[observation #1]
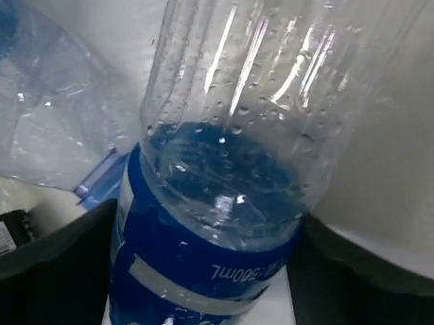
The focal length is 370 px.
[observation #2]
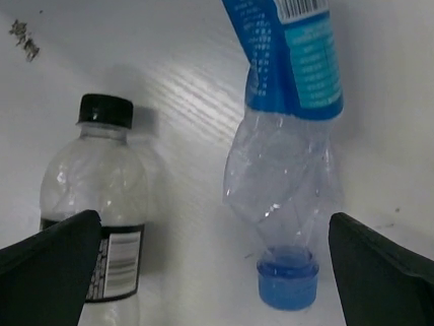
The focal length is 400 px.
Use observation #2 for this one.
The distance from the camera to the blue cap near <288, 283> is twenty centimetres.
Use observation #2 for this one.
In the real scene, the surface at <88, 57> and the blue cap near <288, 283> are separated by nineteen centimetres, point to point.
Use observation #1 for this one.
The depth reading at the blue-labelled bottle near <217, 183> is ten centimetres.
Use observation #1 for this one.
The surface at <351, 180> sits fourteen centimetres from the camera.
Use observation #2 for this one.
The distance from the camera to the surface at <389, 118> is twenty-two centimetres.
